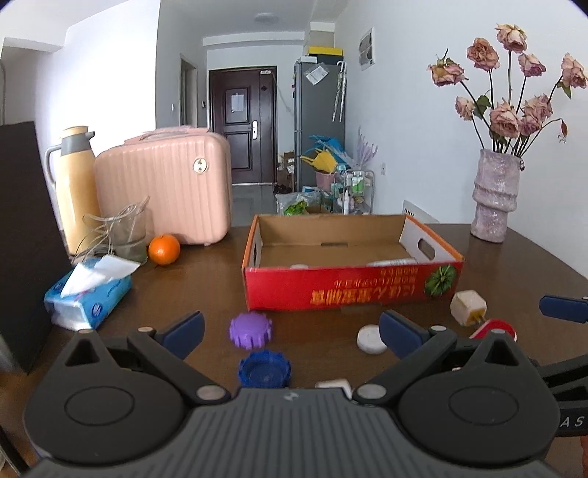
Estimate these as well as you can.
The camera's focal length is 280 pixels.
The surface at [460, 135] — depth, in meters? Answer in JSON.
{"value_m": 0.979}
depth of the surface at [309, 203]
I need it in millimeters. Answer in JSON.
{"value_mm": 2824}
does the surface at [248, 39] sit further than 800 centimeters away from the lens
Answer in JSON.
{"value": false}
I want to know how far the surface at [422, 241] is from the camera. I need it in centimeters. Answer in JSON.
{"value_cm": 49.6}
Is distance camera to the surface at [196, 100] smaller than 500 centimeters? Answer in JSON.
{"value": true}
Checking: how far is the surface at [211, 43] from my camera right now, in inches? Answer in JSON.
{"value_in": 138.0}
